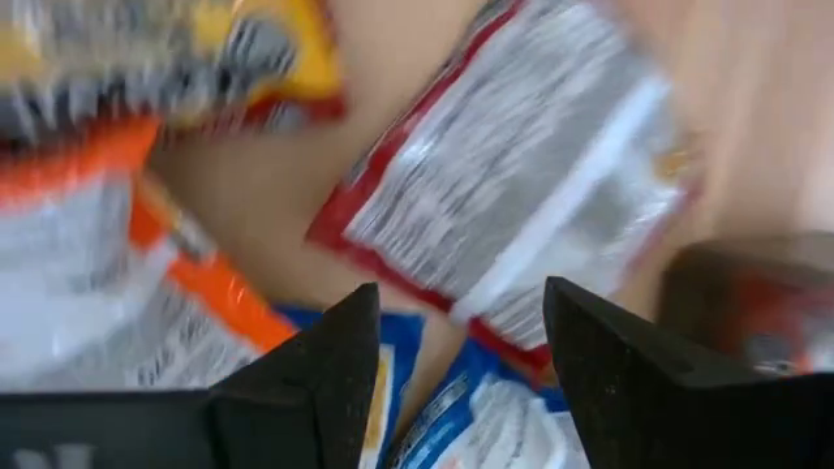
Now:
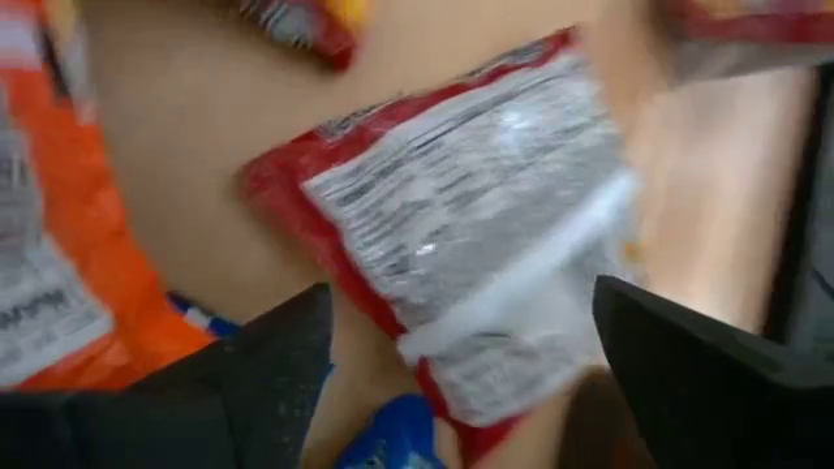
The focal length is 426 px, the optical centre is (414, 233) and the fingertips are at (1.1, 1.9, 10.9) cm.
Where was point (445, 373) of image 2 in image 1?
[492, 321]
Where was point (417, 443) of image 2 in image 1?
[490, 368]
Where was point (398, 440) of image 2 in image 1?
[473, 371]
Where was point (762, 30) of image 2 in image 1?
out of view
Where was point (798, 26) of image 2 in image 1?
out of view
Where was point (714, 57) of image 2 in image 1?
out of view
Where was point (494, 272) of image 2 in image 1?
[502, 252]
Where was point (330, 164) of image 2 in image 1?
[358, 206]
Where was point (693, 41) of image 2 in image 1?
out of view
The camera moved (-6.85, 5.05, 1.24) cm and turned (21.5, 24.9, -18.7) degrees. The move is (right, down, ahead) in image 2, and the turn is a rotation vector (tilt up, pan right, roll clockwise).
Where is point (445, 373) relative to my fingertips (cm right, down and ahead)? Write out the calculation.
Same point in image 1: (492, 321)
Lens distortion: small
Corrected for the turn = (492, 321) rotated by (-21.5, -24.9, 18.7) degrees = (231, 510)
Parallax in x = 231 − 445 = -214 px
Pixels from centre = 231 − 414 = -183 px
Depth = (focal length × move right − pixels from centre × move ahead) ÷ parallax = (426 × (-6.85) − (-183) × 1.24) ÷ (-214) = (-2918.1 − (-226.92)) ÷ (-214) = -2691.18 ÷ (-214) = 12.6 cm
Right of the camera = (x − centre x) × depth ÷ focal length = (445 − 414) × 12.6 ÷ 426 = 0.9 cm
Down from the camera = (y − centre y) × depth ÷ focal length = (373 − 233) × 12.6 ÷ 426 = 4.1 cm
From the fingertips = (right, down, depth) − fingertips = (0.9, 4.1, 12.6) − (1.1, 1.9, 10.9) = (-0.2, 2.2, 1.7) cm
Between the fingers? no
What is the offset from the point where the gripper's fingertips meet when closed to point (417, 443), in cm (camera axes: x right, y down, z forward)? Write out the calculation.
Same point in image 1: (490, 368)
Lens distortion: small
Corrected for the turn = (490, 368) rotated by (-21.5, -24.9, 18.7) degrees = (203, 580)
Parallax in x = 203 − 417 = -214 px
Pixels from centre = 203 − 414 = -211 px
Depth = (focal length × move right − pixels from centre × move ahead) ÷ parallax = (426 × (-6.85) − (-211) × 1.24) ÷ (-214) = (-2918.1 − (-261.64)) ÷ (-214) = -2656.46 ÷ (-214) = 12.4 cm
Right of the camera = (x − centre x) × depth ÷ focal length = (417 − 414) × 12.4 ÷ 426 = 0.1 cm
Down from the camera = (y − centre y) × depth ÷ focal length = (443 − 233) × 12.4 ÷ 426 = 6.1 cm
From the fingertips = (right, down, depth) − fingertips = (0.1, 6.1, 12.4) − (1.1, 1.9, 10.9) = (-1.0, 4.2, 1.5) cm
Between the fingers? no
